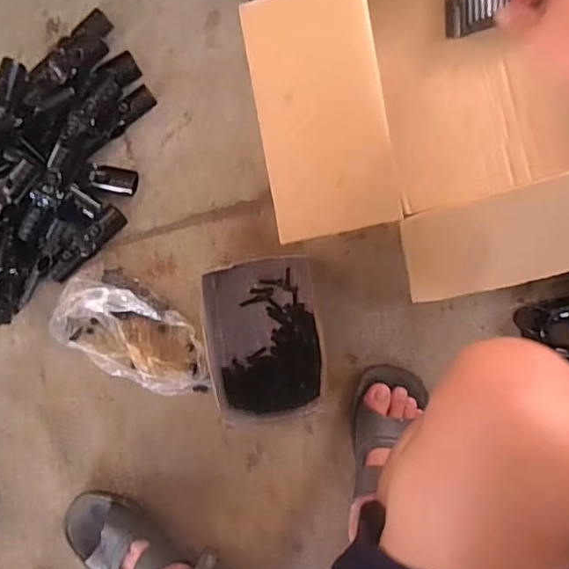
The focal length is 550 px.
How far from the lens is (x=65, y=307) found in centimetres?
71.0

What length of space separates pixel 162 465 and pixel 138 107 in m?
0.49

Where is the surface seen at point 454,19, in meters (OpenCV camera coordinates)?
(0.189, -0.293, 0.656)

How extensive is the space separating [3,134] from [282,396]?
47.7cm

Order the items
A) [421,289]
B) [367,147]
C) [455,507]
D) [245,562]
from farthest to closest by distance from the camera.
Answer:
[245,562], [421,289], [367,147], [455,507]

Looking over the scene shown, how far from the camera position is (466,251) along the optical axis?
0.64 m

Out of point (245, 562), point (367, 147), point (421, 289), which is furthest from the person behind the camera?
point (245, 562)

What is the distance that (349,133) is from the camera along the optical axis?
1.982ft

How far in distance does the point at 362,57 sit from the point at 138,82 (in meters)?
0.31

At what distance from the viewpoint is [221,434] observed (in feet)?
2.47

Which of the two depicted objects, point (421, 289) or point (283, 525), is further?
point (283, 525)

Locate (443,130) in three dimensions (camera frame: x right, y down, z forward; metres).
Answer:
(0.182, -0.174, 0.658)

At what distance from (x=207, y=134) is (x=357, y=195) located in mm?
255

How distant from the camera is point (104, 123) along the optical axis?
0.73 metres

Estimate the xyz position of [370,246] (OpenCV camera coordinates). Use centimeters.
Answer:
(11.2, -4.7, 73.2)

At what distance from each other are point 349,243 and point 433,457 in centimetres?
42.1

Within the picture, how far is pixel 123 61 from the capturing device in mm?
743

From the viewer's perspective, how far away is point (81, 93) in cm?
71.6

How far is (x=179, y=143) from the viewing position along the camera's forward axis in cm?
75.2

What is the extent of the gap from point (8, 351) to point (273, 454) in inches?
15.78

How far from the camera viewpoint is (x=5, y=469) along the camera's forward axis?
0.76 m

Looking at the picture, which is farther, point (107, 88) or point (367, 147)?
point (107, 88)

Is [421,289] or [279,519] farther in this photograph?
[279,519]
